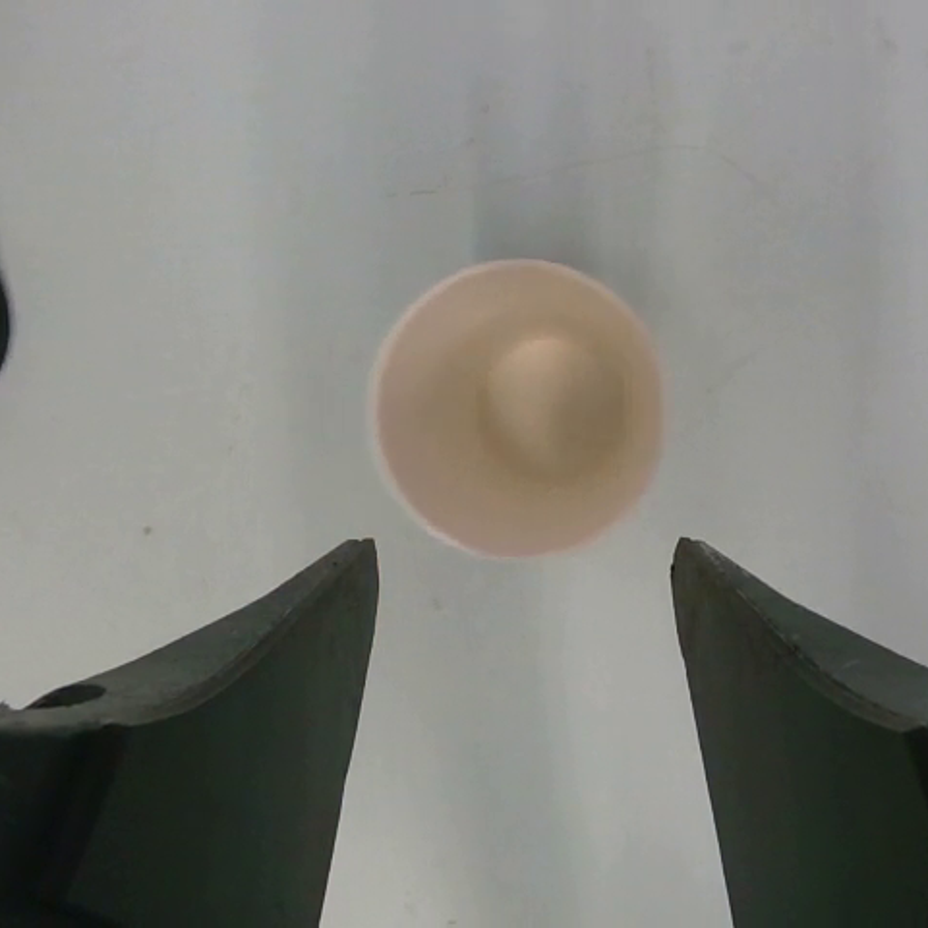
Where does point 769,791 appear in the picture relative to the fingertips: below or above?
below

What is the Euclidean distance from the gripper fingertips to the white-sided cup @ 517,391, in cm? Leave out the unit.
18.5

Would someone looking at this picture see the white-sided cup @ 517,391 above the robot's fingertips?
yes

